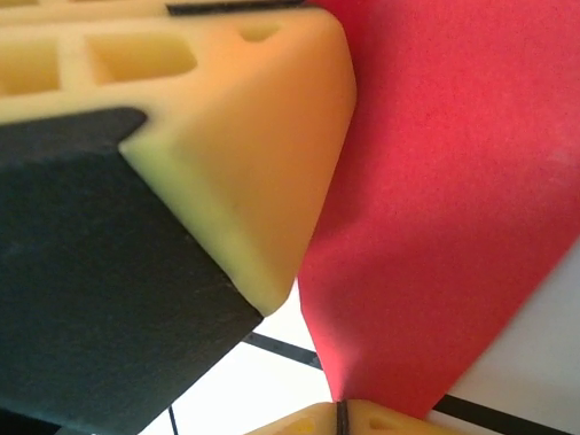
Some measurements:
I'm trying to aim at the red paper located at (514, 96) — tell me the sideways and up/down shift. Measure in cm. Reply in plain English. 2.1 cm to the right and 6.5 cm up, roughly.
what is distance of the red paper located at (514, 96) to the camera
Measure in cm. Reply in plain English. It's roughly 5.7 cm from the lens.
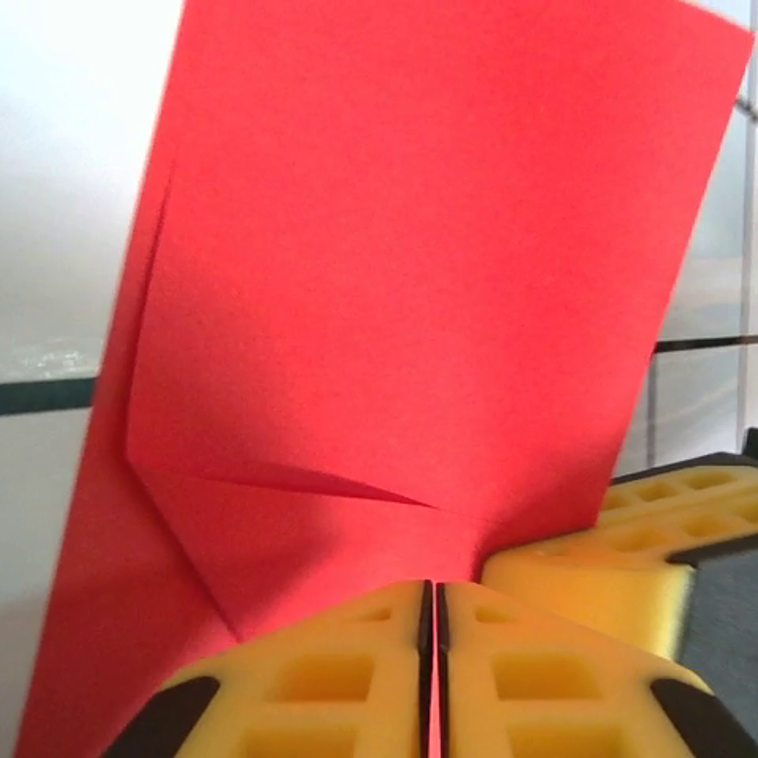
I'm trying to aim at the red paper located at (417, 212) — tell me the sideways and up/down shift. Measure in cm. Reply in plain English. 0.3 cm to the left and 5.2 cm up, roughly.
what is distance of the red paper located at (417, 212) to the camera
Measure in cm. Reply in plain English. It's roughly 10.3 cm from the lens.
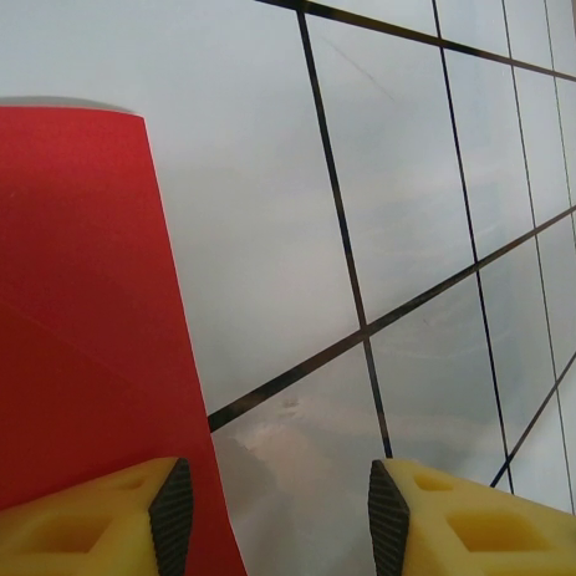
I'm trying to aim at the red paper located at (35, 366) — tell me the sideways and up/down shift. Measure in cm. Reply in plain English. 4.1 cm to the left and 2.6 cm up, roughly.
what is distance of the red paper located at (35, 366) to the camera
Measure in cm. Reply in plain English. It's roughly 8.2 cm from the lens.
